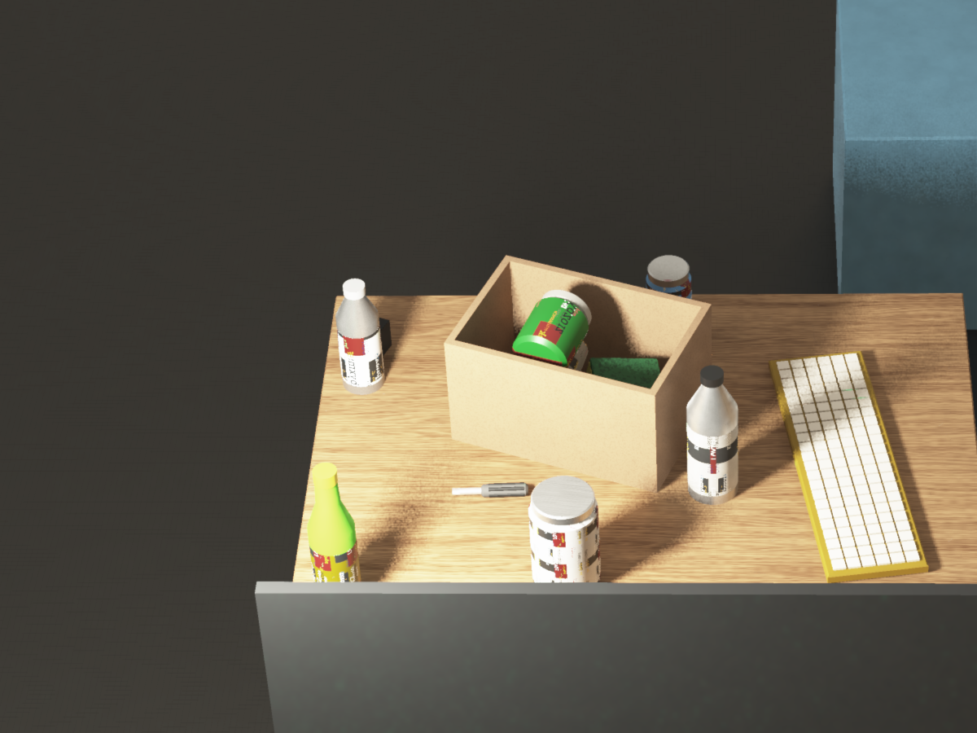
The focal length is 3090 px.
Prompt: What's the range from the camera to the keyboard at (847, 467)? Measure in m.
Response: Roughly 4.1 metres

Prompt: Looking at this photo, what's the depth of pixel (700, 285)? Measure in m.
Response: Roughly 5.6 metres

Prompt: In this photo, does the bottle at (359, 340) lie less than 3 metres from the point the shot was taken from? (Y/N)
Response: N

Prompt: Find the distance between the jar at (564, 531) and the camera. Measure in m.
Response: Roughly 3.9 metres

Prompt: What's the depth of pixel (711, 26) in this frame? Measure in m.
Response: Roughly 6.2 metres

